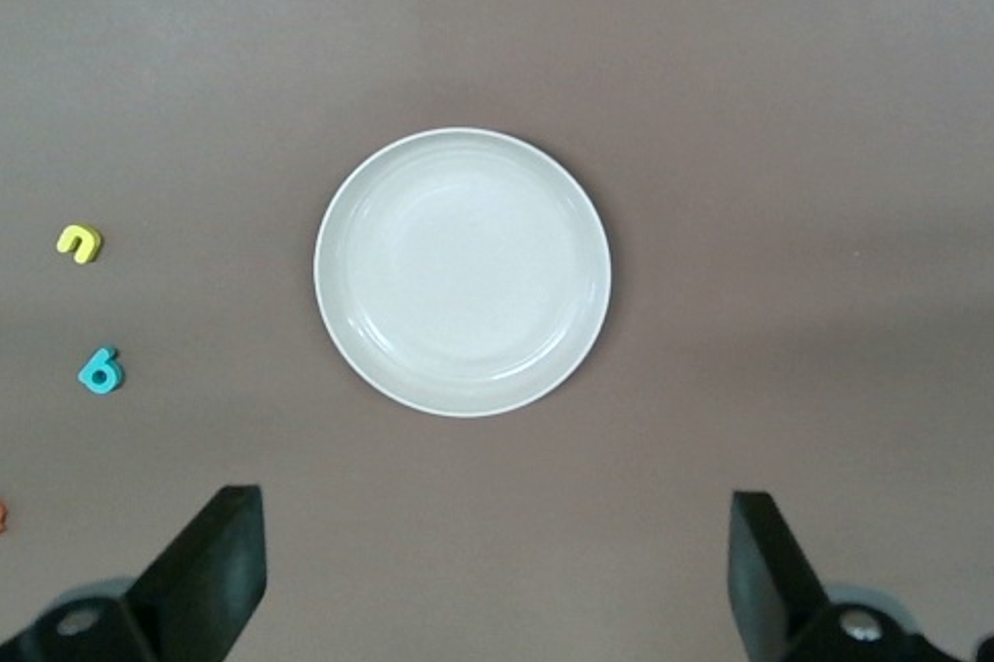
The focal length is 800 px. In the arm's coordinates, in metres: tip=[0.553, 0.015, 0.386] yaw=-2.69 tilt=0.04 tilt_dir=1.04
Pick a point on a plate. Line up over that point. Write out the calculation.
Plate: at (462, 253)
Where the gripper would land: (552, 231)
Error right in the picture: about -0.063 m
Error up in the picture: about -0.015 m
Picture right, in the arm's axes = (cos(yaw), sin(yaw)) = (cos(-2.69), sin(-2.69)) = (-0.900, -0.436)
Picture up, in the arm's axes = (-sin(yaw), cos(yaw)) = (0.436, -0.900)
Move = error right * picture right + error up * picture up = -0.063 * (-0.900, -0.436) + (-0.015) * (0.436, -0.900) = (0.050, 0.041) m
New position = tip + move = (0.553, 0.015) + (0.050, 0.041) = (0.603, 0.056) m
Distance to move = sqrt(0.050^2 + 0.041^2) = 0.065 m
Lined up before moving (within 0.02 m)? 0.065 >= 0.02, so no
